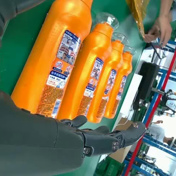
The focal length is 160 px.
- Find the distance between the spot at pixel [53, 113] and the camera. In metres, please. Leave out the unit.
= 0.296
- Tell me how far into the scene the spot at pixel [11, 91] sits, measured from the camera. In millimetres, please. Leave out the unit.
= 288
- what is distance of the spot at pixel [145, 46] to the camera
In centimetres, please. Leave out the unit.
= 91.6
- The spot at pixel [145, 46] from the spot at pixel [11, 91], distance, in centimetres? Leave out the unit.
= 82.9
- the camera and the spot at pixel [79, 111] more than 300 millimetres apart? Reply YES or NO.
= YES
